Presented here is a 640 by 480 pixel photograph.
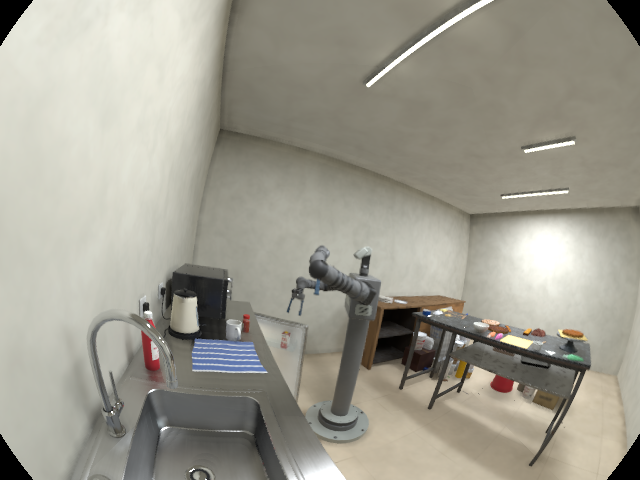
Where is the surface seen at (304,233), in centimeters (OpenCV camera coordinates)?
(-19.1, -8.0, 277.0)

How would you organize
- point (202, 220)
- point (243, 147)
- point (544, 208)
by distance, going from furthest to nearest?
point (544, 208) > point (243, 147) > point (202, 220)

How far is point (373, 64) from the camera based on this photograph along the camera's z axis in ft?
3.797

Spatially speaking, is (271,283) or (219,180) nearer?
(219,180)

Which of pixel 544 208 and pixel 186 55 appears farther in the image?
pixel 544 208

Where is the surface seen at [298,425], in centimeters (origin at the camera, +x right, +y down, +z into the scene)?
(-6.4, 54.8, 50.6)

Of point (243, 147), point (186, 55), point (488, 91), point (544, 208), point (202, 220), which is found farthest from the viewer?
point (544, 208)

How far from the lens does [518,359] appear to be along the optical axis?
127.9 cm

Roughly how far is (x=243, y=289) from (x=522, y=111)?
3268 millimetres

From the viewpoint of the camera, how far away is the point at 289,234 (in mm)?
2694

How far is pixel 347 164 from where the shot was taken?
3006mm

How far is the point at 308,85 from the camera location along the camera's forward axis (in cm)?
149.0

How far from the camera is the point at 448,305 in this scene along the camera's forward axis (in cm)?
312.9

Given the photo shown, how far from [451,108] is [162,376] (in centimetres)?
238.8

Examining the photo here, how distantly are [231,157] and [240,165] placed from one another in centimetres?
15.0

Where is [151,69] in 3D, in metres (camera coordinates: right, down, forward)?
(-0.494, -0.500, 0.390)

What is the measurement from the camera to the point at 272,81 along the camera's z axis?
4.789 feet

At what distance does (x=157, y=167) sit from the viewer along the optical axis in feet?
2.415

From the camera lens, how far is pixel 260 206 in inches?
100.19

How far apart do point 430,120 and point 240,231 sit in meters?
2.272

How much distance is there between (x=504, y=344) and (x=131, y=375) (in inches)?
85.16

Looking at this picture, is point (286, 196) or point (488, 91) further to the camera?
point (286, 196)

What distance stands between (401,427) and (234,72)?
3228mm
